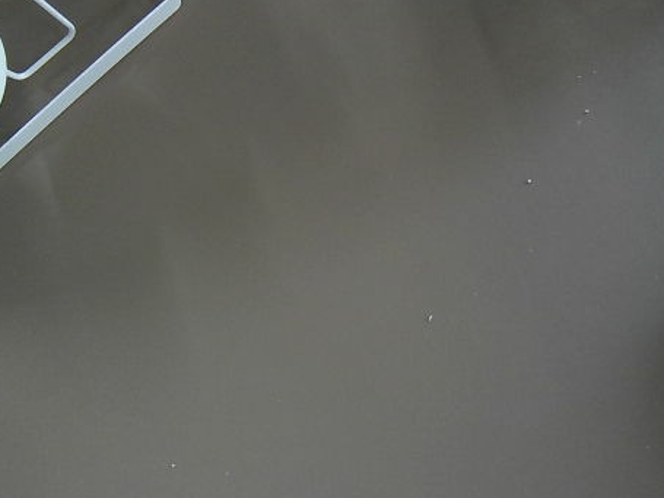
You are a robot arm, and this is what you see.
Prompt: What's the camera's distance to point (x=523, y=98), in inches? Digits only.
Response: 14.7

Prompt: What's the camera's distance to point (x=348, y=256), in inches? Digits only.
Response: 14.8

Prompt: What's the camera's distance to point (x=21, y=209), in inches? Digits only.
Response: 15.5

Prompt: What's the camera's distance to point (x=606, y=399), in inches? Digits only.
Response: 14.1

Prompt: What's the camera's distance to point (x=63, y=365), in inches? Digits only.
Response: 15.1

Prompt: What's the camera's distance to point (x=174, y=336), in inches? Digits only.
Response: 14.9

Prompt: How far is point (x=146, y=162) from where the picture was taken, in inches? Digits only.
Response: 15.3

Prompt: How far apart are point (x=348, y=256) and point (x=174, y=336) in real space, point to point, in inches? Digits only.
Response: 4.2

